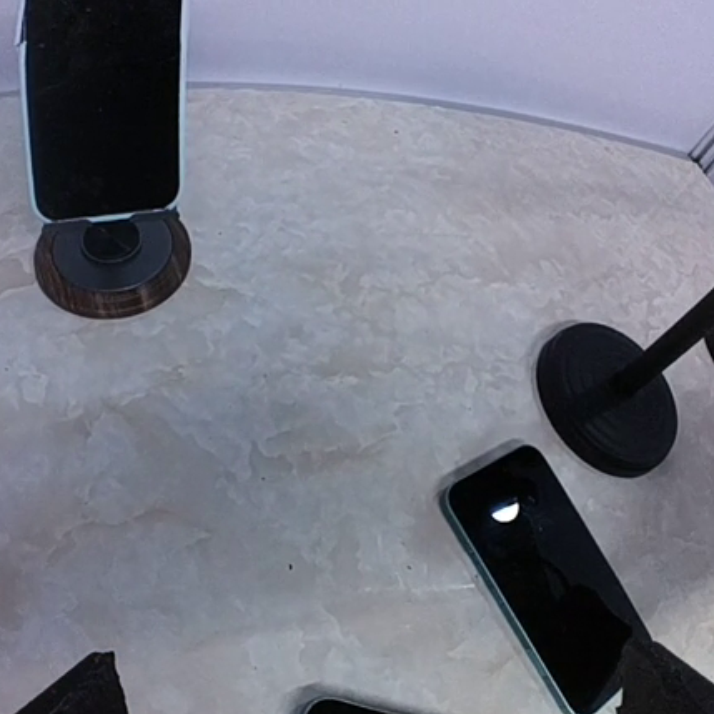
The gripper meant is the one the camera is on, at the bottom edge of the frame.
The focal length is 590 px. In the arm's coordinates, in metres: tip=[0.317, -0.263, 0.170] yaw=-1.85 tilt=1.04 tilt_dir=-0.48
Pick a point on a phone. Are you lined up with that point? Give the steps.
Phone: at (540, 561)
Going straight down, the gripper lands at: (250, 706)
Gap right in the image ≈ 0.146 m
Gap up in the image ≈ 0.073 m
Image right, in the arm's axes = (cos(yaw), sin(yaw)) = (cos(-1.85), sin(-1.85)) = (-0.276, -0.961)
Image up, in the arm's axes = (-sin(yaw), cos(yaw)) = (0.961, -0.276)
Move = gap right · image right + gap up · image up = 0.146 · (-0.276, -0.961) + 0.073 · (0.961, -0.276) = (0.030, -0.160) m
New position = tip + move = (0.317, -0.263) + (0.030, -0.160) = (0.347, -0.423) m
Length of the move = √(0.030² + (-0.160)²) = 0.163 m
Lined up (within 0.02 m)? 0.163 ≥ 0.02, so no
